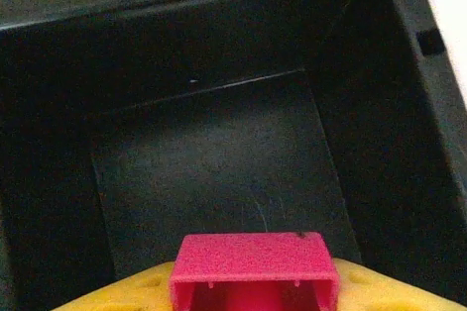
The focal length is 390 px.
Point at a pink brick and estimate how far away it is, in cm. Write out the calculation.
Pixel: (254, 279)
Endpoints: (173, 305), (335, 305)
Size in the image = 335 - 173 = 162 px
Real size: about 2.9 cm
Depth = focal length * real size / size in the image = 390 * 2.9 / 162 = 7.0 cm
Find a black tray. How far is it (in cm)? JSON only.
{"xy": [27, 101], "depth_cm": 10.5}
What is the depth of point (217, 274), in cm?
6.8
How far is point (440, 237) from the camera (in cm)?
10.2
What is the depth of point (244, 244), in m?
0.080
